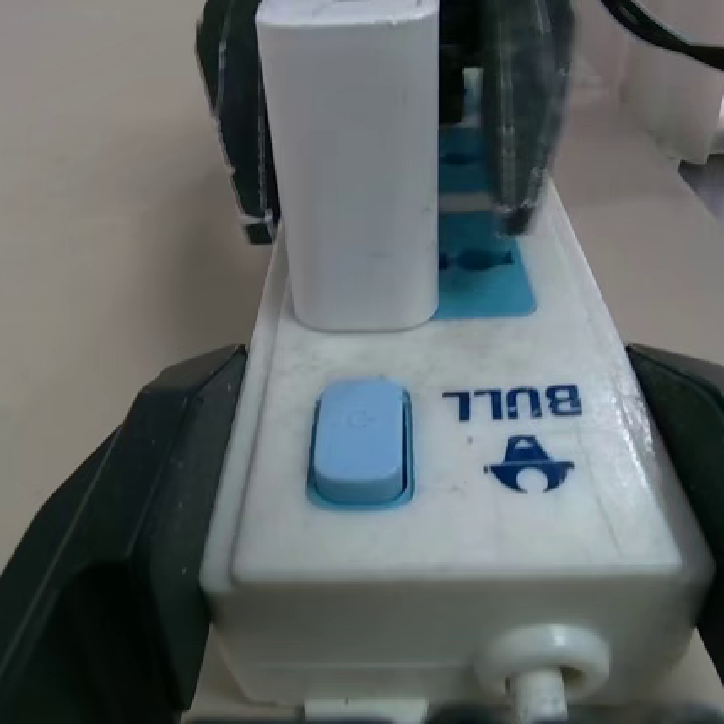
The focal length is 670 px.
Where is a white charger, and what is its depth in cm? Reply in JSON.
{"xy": [345, 151], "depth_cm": 8.6}
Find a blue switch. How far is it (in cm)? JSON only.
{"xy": [358, 443], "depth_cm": 8.0}
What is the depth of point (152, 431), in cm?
7.6
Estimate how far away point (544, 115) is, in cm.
9.7
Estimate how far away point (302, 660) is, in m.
0.08
